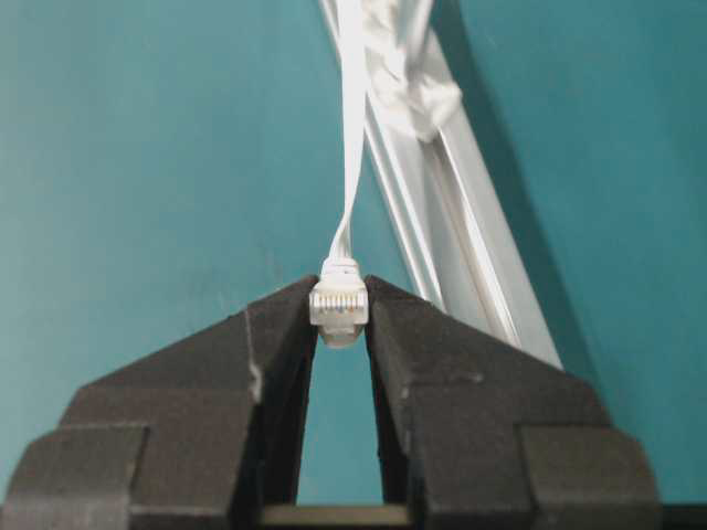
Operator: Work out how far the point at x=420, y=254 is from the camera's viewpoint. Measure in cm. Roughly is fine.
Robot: 23 centimeters
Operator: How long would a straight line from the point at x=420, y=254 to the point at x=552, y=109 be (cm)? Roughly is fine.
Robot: 9 centimeters
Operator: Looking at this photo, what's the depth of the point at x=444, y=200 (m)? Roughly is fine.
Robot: 0.24 meters
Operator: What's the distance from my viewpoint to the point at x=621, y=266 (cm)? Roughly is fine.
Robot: 26 centimeters
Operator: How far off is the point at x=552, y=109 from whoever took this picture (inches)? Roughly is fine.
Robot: 11 inches
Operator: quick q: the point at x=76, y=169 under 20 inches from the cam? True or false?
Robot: True
